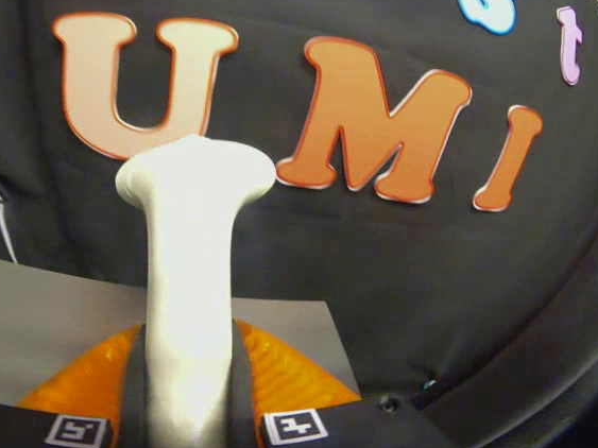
Tell me the distance from the viewpoint to the white garment steamer at (x=191, y=287). No need to be exact. -> Close to 13 centimetres.
Tell me the distance from the viewpoint to the spot at pixel (x=307, y=139). No need to be exact. -> Close to 60 centimetres.
Tell me the distance from the viewpoint to the spot at pixel (x=80, y=313). No need to be exact. -> Close to 26 centimetres.
Tell me the distance from the viewpoint to the spot at pixel (x=91, y=210). No need to be exact. -> Close to 64 centimetres.
Tell me the distance from the viewpoint to the spot at pixel (x=299, y=386). No need to be exact. -> Close to 10 centimetres.
Tell me the distance from the viewpoint to the spot at pixel (x=348, y=188). No need to be exact. -> Close to 65 centimetres.
